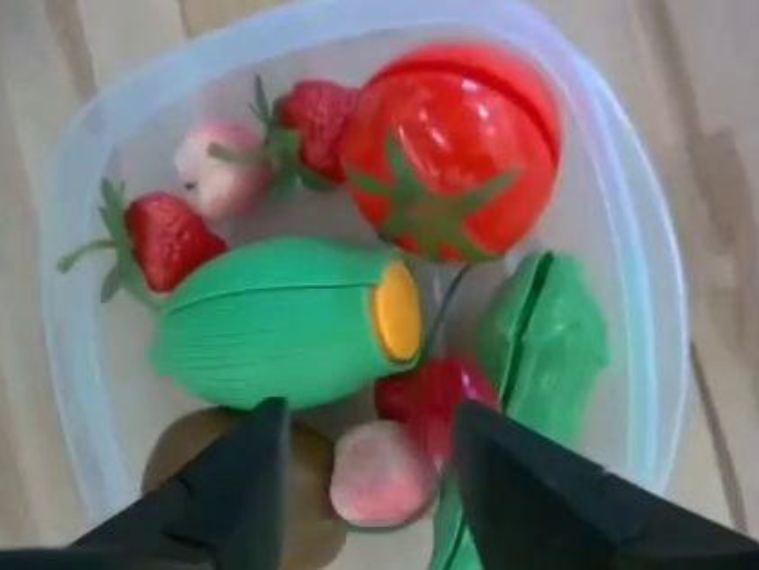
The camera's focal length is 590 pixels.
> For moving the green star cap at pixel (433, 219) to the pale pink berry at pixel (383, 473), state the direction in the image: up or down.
Down
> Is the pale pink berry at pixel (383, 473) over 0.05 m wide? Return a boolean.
False
